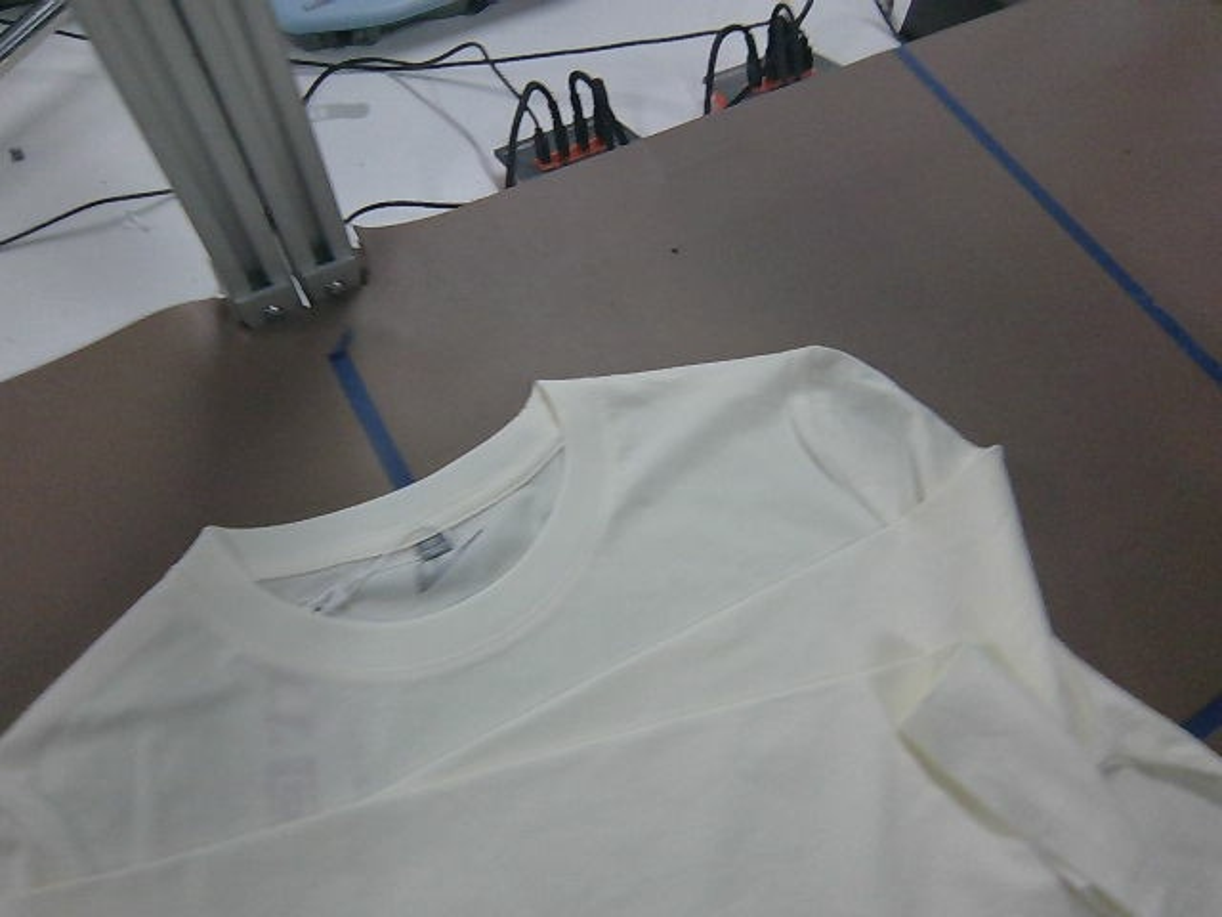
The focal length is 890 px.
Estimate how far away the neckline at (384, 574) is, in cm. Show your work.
Physical span ≈ 17.4 cm
Edges: (234, 641), (604, 478)
Span in the image = √((604 - 234)² + (641 - 478)²) = 404 px
Depth = focal length × physical span / span in the image = 890 × 17.4 / 404 = 38.3 cm
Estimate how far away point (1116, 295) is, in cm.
48.2
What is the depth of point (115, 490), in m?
0.399
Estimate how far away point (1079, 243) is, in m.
0.497
